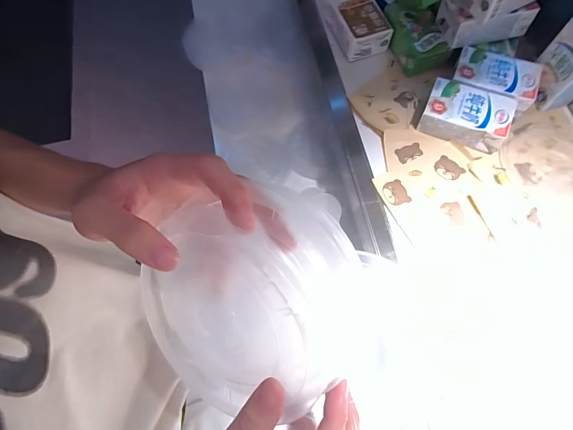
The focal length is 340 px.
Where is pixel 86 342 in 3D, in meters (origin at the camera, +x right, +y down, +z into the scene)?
(-0.149, 0.096, 0.257)

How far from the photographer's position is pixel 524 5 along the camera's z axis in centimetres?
45.4

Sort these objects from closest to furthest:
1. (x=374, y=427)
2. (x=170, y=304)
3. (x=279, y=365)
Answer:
(x=279, y=365)
(x=170, y=304)
(x=374, y=427)

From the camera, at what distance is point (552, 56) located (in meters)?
0.455

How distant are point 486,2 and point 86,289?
53.3cm

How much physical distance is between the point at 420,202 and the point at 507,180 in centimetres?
11.4

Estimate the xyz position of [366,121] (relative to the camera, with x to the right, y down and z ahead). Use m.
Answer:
(0.114, -0.134, 0.494)

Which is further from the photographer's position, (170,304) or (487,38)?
(487,38)

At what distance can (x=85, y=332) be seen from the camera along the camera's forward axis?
0.257m

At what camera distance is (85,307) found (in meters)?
0.259

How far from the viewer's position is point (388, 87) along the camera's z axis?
51.8 centimetres

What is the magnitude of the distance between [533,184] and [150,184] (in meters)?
0.464

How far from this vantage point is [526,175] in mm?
449

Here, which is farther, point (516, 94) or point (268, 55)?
point (268, 55)

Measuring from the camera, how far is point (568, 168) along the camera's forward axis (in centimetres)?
44.2

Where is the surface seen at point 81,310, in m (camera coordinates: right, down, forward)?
(-0.152, 0.071, 0.256)

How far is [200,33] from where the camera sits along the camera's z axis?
70.6 cm

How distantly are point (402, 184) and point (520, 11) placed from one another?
0.273 meters

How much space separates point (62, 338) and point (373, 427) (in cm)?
37.0

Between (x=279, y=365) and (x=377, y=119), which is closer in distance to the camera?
(x=279, y=365)

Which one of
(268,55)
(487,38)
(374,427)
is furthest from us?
(268,55)

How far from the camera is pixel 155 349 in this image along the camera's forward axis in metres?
0.314

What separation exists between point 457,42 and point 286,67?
1.022 ft
